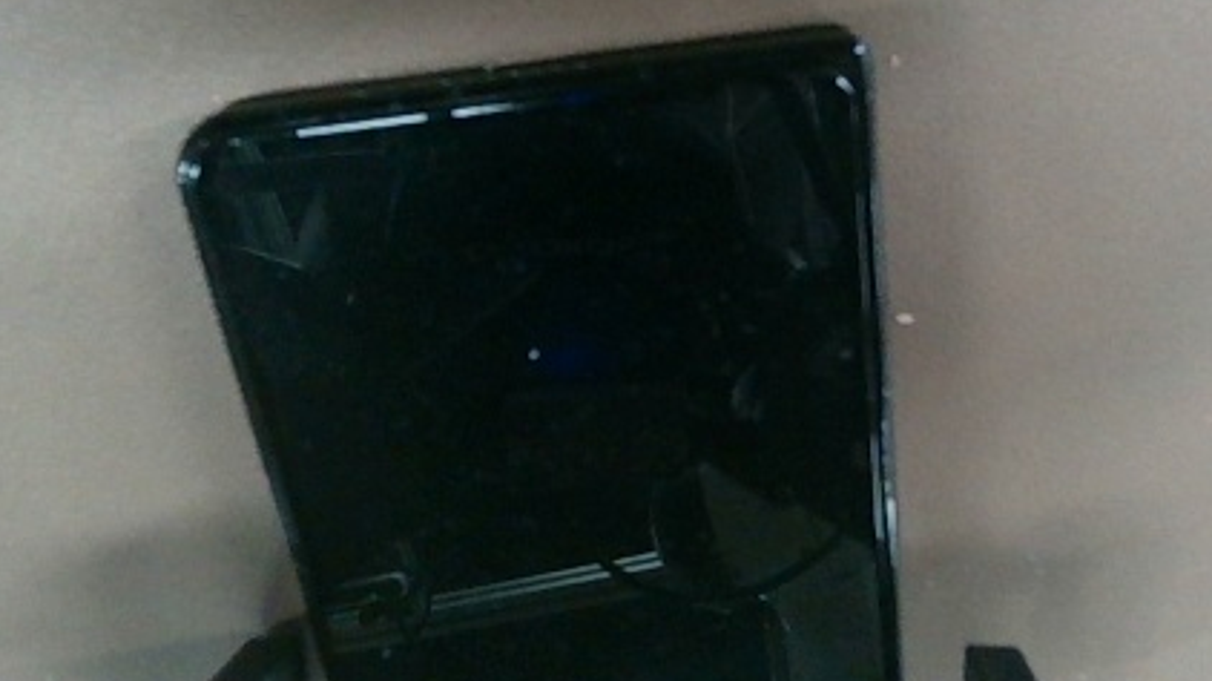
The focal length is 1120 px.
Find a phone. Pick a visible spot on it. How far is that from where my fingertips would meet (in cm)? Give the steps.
Where the fingertips would meet: pixel (646, 670), depth ≈ 16.4 cm
Phone: pixel (549, 311), depth ≈ 12.0 cm
Ahead = object depth − fingertip depth = 12.0 − 16.4 = -4.4 cm
Right of the fingertips ≈ -0.7 cm
Down from the fingertips ≈ -5.5 cm
Total distance = √(ahead² + right² + down²) = √((-4.4)² + (-0.7)² + (-5.5)²) = 7.1 cm
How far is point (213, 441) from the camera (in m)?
0.133
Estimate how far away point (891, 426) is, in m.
0.133
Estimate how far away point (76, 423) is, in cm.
13.1
